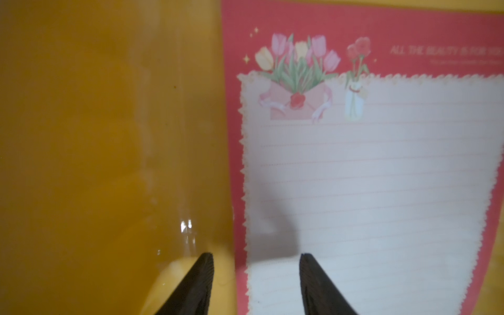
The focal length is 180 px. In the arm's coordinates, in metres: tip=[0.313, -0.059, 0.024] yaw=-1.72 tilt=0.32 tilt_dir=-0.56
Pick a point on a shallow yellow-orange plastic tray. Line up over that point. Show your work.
Shallow yellow-orange plastic tray: at (151, 59)
Spot straight below the gripper: (252, 248)
Error right in the image ≈ -0.046 m
Error up in the image ≈ 0.094 m
Image right, in the arm's axes = (cos(yaw), sin(yaw)) = (cos(-1.72), sin(-1.72)) = (-0.149, -0.989)
Image up, in the arm's axes = (-sin(yaw), cos(yaw)) = (0.989, -0.149)
Move = error right × image right + error up × image up = -0.046 × (-0.149, -0.989) + 0.094 × (0.989, -0.149) = (0.100, 0.031) m
Goal = tip + move = (0.313, -0.059) + (0.100, 0.031) = (0.413, -0.028) m
Length of the move = √(0.100² + 0.031²) = 0.105 m
Already lined up (within 0.02 m)? 0.105 ≥ 0.02, so no
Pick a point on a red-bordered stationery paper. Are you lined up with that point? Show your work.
Red-bordered stationery paper: at (365, 95)
Spot straight below the gripper: (252, 248)
Error right in the image ≈ 0.056 m
Error up in the image ≈ 0.080 m
Image right, in the arm's axes = (cos(yaw), sin(yaw)) = (cos(-1.72), sin(-1.72)) = (-0.149, -0.989)
Image up, in the arm's axes = (-sin(yaw), cos(yaw)) = (0.989, -0.149)
Move = error right × image right + error up × image up = 0.056 × (-0.149, -0.989) + 0.080 × (0.989, -0.149) = (0.071, -0.067) m
Goal = tip + move = (0.313, -0.059) + (0.071, -0.067) = (0.384, -0.126) m
Length of the move = √(0.071² + (-0.067)²) = 0.098 m
Lined up (within 0.02 m)? 0.098 ≥ 0.02, so no
